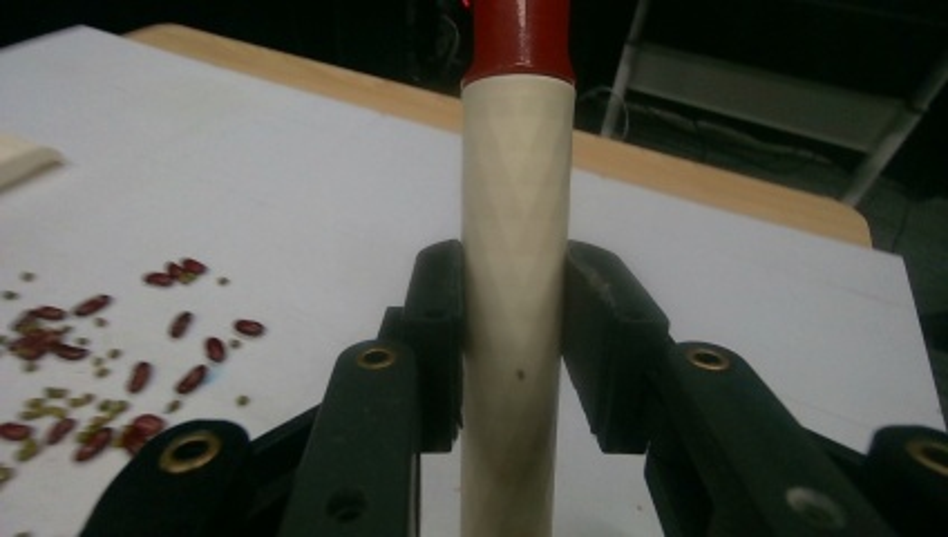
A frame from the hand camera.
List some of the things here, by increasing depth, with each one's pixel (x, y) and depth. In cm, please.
beige plastic object: [522, 280], 11.1 cm
red bean: [133, 441], 20.4 cm
red bean: [99, 439], 20.4 cm
red bean: [59, 430], 20.5 cm
red bean: [146, 426], 20.8 cm
red bean: [141, 372], 22.7 cm
red bean: [195, 377], 22.7 cm
red bean: [63, 350], 23.3 cm
red bean: [27, 347], 23.4 cm
red bean: [215, 352], 23.8 cm
red bean: [179, 325], 24.9 cm
red bean: [43, 312], 24.9 cm
red bean: [249, 327], 25.1 cm
red bean: [97, 303], 25.5 cm

